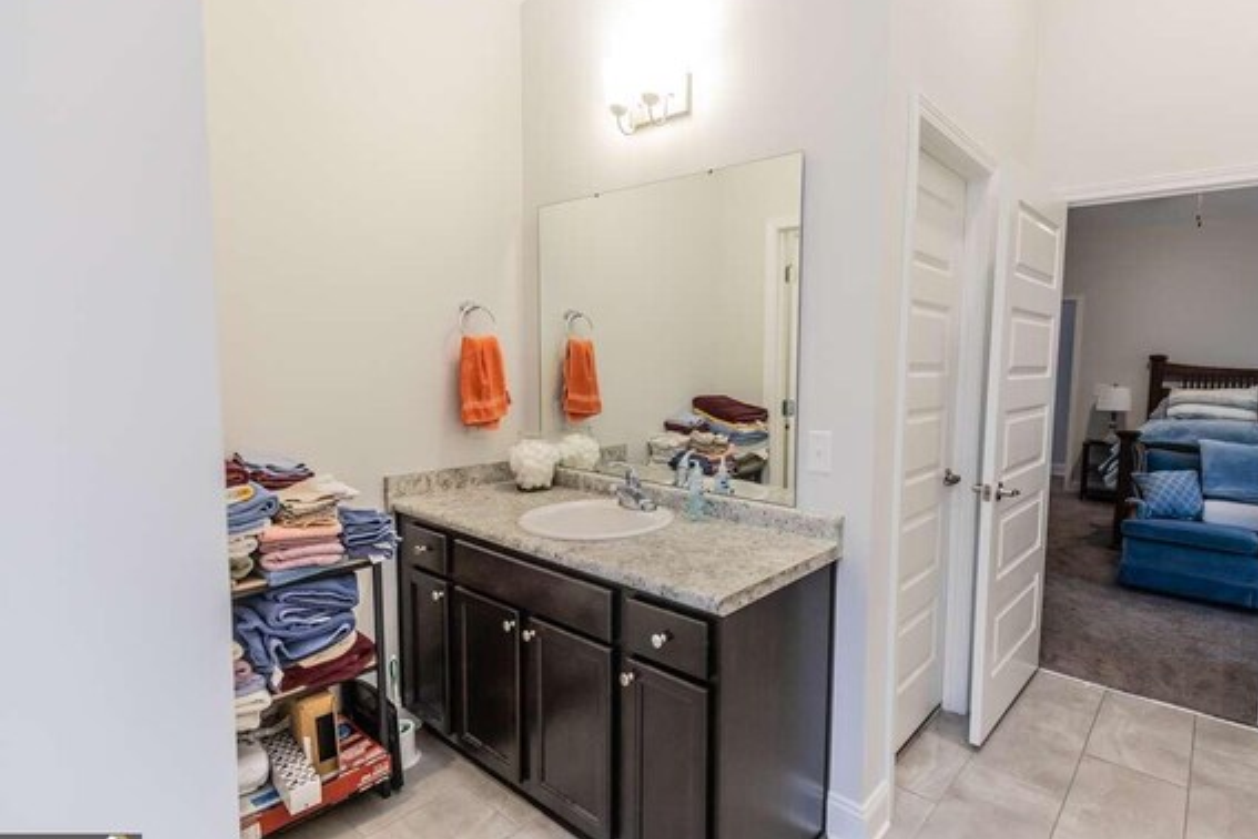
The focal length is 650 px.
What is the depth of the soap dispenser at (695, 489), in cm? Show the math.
Endpoints: (695, 460), (696, 519)
Actual size ≈ 19.2 cm
Apparent size = √((696 − 695)² + (519 − 460)²) = 59 px
Distance from the camera = focal length × actual size ÷ apparent size = 650 × 19.2 ÷ 59 = 211.5 cm
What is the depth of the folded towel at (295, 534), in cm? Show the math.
Endpoints: (259, 537), (339, 535)
Actual size ≈ 20.6 cm
Apparent size = √((339 − 259)² + (537 − 535)²) = 80 px
Distance from the camera = focal length × actual size ÷ apparent size = 650 × 20.6 ÷ 80 = 167.4 cm
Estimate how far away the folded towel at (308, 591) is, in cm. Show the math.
Endpoints: (259, 598), (358, 597)
Actual size ≈ 26.8 cm
Apparent size = √((358 − 259)² + (598 − 597)²) = 99 px
Distance from the camera = focal length × actual size ÷ apparent size = 650 × 26.8 ÷ 99 = 176.0 cm
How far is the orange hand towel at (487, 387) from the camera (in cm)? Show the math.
Endpoints: (480, 333), (486, 428)
Actual size ≈ 36.5 cm
Apparent size = √((486 − 480)² + (428 − 333)²) = 95 px
Distance from the camera = focal length × actual size ÷ apparent size = 650 × 36.5 ÷ 95 = 249.7 cm
